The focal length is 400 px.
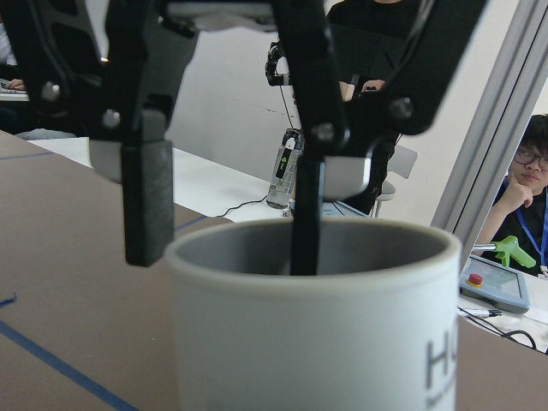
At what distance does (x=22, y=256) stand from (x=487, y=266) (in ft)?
3.445

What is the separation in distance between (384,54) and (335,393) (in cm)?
117.5

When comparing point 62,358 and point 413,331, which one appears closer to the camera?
point 413,331

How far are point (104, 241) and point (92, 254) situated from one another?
43 millimetres

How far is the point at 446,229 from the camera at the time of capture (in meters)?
0.546

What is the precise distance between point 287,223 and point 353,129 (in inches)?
1.99

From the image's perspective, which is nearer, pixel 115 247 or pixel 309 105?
pixel 309 105

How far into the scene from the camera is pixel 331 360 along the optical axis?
88mm

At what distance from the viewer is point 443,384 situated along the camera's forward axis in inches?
3.93

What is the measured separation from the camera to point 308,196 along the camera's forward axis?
0.118 metres

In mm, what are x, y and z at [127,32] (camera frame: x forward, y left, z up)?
(110, 41, 48)

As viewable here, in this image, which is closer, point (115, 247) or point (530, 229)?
point (115, 247)

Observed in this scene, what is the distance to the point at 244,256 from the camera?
14.9 centimetres

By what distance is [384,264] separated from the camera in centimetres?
14.5

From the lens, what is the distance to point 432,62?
10.1 centimetres

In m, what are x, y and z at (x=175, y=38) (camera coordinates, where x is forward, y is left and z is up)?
(0.123, 0.031, 0.051)

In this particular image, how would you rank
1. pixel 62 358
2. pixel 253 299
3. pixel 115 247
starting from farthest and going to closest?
pixel 115 247, pixel 62 358, pixel 253 299

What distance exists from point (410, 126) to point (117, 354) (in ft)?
1.203

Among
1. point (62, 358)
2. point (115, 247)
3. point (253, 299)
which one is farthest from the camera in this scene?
point (115, 247)

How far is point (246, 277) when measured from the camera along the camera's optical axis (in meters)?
0.090

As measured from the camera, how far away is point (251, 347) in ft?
0.298

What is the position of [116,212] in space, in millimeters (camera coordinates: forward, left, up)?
(666, 268, -15)

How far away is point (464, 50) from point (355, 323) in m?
0.072
